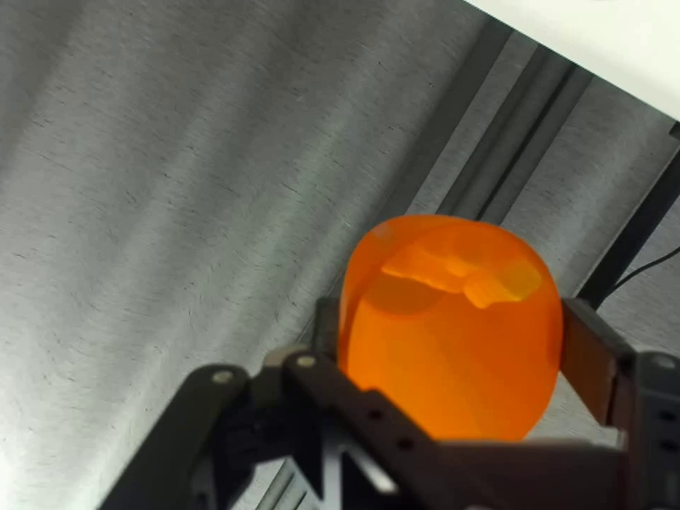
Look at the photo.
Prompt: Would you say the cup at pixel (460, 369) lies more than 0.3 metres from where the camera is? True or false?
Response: False

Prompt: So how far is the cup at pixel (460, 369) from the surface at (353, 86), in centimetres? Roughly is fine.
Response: I'd say 82 centimetres.

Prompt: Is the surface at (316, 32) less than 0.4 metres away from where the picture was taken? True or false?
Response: False

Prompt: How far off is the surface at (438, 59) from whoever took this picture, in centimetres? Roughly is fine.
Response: About 90 centimetres from the camera.

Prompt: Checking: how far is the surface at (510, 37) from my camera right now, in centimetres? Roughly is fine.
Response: It's 87 centimetres away.

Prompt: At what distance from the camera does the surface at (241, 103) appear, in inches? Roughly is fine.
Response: I'd estimate 37 inches.

